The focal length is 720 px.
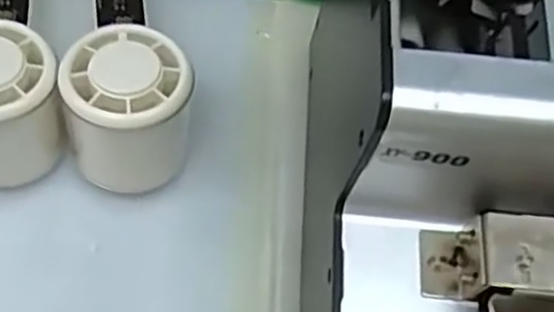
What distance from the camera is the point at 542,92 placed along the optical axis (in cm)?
21.5

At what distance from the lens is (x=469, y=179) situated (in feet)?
0.865

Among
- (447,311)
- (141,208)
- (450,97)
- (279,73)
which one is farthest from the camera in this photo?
(279,73)

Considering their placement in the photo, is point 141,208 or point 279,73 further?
point 279,73

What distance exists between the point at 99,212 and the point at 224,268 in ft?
0.218

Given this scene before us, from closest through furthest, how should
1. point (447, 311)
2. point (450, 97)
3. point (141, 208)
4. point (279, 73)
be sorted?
point (450, 97), point (447, 311), point (141, 208), point (279, 73)

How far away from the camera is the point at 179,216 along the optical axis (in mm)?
340

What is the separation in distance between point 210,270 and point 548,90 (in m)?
0.171

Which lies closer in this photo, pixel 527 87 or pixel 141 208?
pixel 527 87

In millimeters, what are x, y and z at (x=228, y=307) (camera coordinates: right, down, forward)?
(-22, 69, 320)

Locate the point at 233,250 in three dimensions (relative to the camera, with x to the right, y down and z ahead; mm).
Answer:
(-21, 44, 332)

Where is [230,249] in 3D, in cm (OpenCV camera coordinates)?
(-2.2, 4.4, 33.2)

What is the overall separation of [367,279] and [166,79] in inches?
4.78

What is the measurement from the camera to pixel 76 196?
0.338 meters

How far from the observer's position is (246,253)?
1.086ft

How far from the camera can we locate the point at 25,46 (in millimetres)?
313

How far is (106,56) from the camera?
308 mm

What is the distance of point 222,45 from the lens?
383 mm

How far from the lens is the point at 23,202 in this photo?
0.334 metres

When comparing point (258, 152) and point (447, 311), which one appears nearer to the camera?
point (447, 311)

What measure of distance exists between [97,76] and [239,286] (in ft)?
0.371

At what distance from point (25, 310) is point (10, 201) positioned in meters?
0.055

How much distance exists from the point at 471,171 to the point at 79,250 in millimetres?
178
